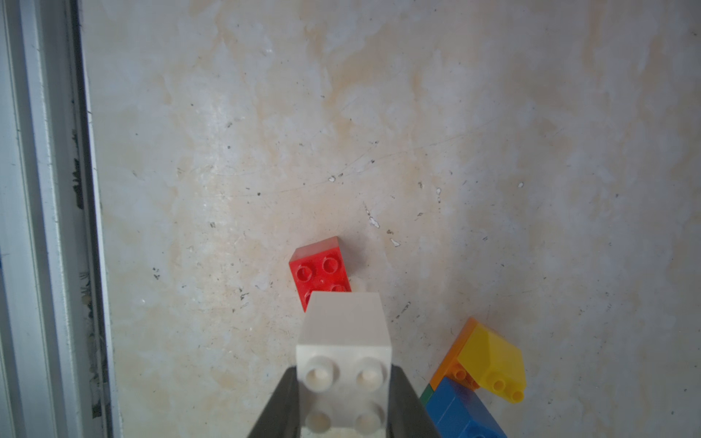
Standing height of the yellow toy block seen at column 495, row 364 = 4.2 centimeters
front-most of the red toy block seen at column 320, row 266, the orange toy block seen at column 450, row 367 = The red toy block
